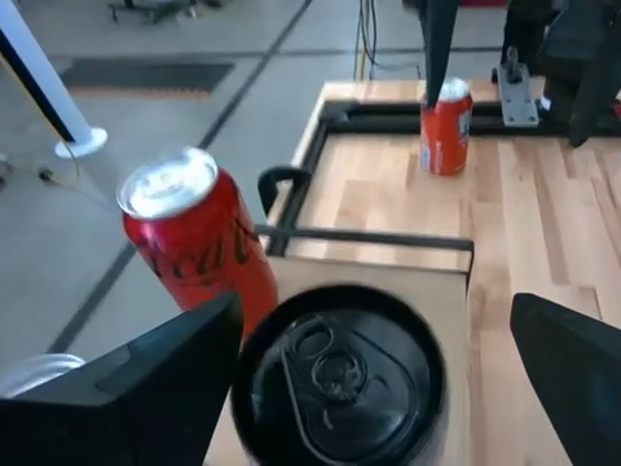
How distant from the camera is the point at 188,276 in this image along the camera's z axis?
0.771ft

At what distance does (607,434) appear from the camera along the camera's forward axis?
70 mm

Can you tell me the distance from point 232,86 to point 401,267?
8.751 feet

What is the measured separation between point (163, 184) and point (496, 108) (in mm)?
598

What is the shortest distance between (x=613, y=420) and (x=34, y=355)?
1.844 m

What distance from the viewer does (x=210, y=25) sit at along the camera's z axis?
11.616 feet

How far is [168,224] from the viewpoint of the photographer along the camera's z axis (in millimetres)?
213

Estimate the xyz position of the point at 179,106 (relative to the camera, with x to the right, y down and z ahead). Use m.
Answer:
(-0.805, -0.778, 2.649)

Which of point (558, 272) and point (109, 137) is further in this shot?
point (109, 137)

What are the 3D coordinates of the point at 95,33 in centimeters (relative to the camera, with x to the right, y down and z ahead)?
(-188.2, -175.4, 380.1)

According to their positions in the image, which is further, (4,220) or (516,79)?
(4,220)

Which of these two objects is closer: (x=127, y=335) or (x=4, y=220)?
(x=127, y=335)

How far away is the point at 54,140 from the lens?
8.541ft

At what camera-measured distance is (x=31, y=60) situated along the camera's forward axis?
2130 mm

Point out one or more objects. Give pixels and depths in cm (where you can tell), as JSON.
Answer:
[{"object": "black-topped can", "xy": [339, 369]}, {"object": "red can", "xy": [193, 240], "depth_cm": 22.0}]

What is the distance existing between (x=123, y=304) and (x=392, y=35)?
2.406 m

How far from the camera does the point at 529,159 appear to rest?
0.584m

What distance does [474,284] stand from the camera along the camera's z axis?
0.460 meters
